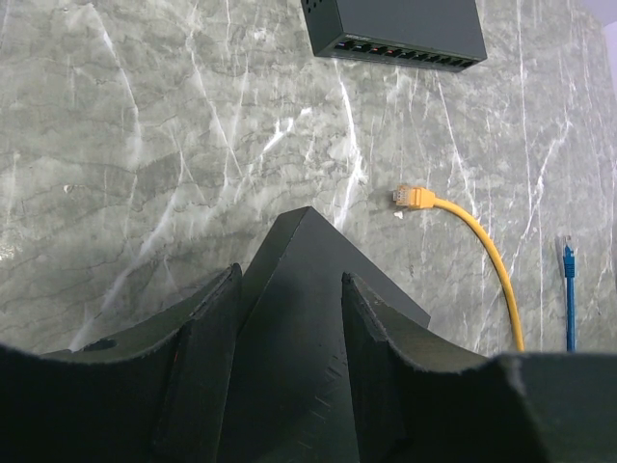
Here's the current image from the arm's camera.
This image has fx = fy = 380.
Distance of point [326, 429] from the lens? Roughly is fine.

Depth: 6 inches.

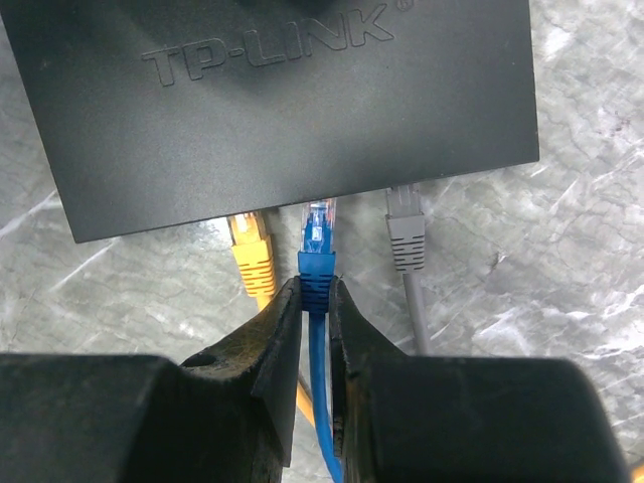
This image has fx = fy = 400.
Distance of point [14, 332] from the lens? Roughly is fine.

Depth: 7 inches.

